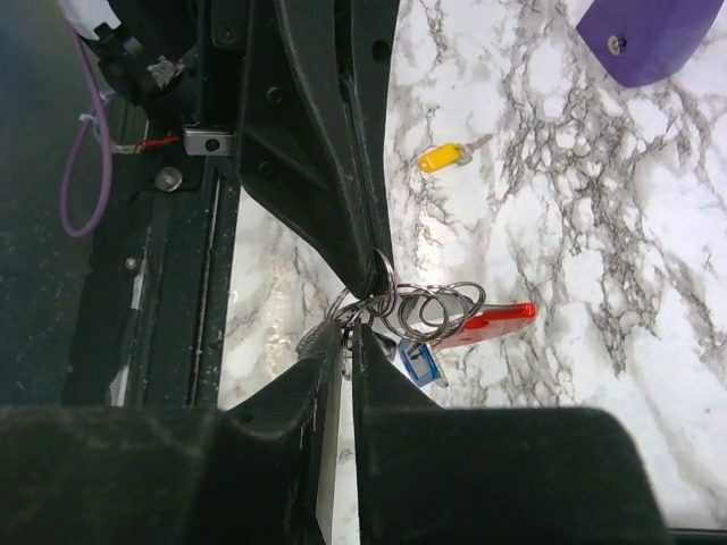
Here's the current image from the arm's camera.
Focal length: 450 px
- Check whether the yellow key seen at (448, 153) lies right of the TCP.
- yes
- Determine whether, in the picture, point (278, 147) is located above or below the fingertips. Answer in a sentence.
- In the picture, point (278, 147) is above the fingertips.
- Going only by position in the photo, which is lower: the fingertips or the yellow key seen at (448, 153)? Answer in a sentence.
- In the photo, the fingertips appear lower than the yellow key seen at (448, 153).
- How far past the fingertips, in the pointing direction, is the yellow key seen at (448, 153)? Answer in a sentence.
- The along-axis distance from the fingertips to the yellow key seen at (448, 153) works out to 0.332 m.
